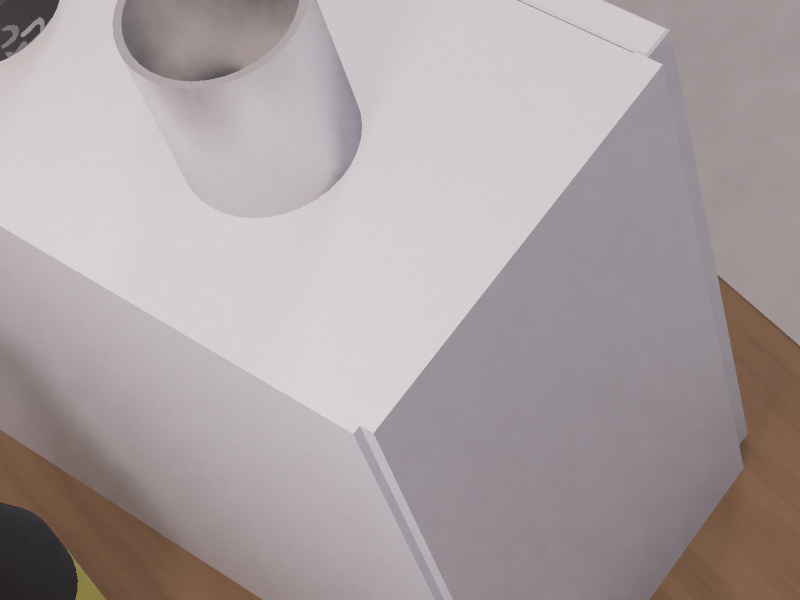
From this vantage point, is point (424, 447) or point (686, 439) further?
point (686, 439)

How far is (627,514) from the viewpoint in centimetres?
95.2

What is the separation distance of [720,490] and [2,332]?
1.065 ft

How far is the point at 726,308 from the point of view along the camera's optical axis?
108.8 cm

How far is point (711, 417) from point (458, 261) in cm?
24.9

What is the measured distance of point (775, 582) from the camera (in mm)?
1011

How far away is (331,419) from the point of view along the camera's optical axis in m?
0.75

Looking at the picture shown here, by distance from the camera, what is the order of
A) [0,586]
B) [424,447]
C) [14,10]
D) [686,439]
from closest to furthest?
[424,447]
[14,10]
[0,586]
[686,439]

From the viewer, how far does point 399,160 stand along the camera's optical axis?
2.612 ft

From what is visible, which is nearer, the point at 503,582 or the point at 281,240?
the point at 281,240

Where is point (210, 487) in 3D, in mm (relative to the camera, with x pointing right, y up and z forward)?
(-77, -76, 941)

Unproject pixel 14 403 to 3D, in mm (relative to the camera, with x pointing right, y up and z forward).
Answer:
(-178, -48, 1064)

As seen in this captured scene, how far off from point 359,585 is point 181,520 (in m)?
0.15

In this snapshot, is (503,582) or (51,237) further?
(503,582)

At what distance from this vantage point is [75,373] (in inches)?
36.70

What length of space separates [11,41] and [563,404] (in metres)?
0.24

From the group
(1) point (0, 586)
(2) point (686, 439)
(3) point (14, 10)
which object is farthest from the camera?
(2) point (686, 439)

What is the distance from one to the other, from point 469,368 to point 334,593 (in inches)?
8.18

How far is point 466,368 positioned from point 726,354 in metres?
0.24

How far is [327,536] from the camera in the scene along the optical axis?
879mm

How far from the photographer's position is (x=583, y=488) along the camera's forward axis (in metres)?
0.90

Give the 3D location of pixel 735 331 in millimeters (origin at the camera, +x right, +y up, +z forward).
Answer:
(157, -15, 1081)

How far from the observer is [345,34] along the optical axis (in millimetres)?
831
